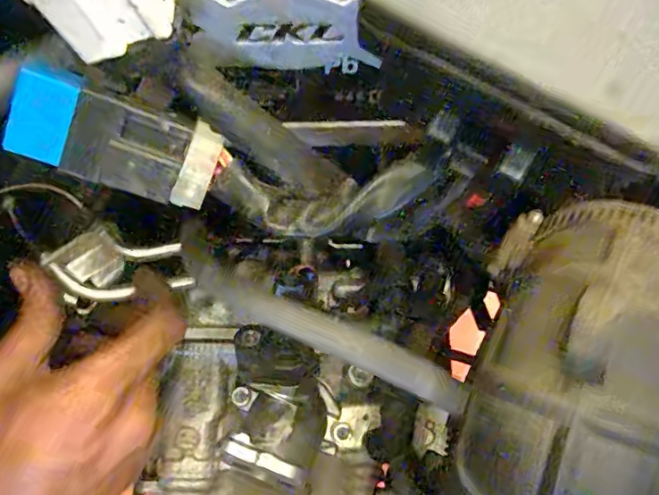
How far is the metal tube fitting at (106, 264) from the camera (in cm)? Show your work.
Edge pixels: (51, 276), (180, 244)
Physical span ≈ 6.6 cm
Span in pixels = √((180 - 51)² + (276 - 244)²) = 133 px
Focal length ≈ 550 px
Depth = focal length × physical span / span in pixels = 550 × 6.6 / 133 = 27.3 cm
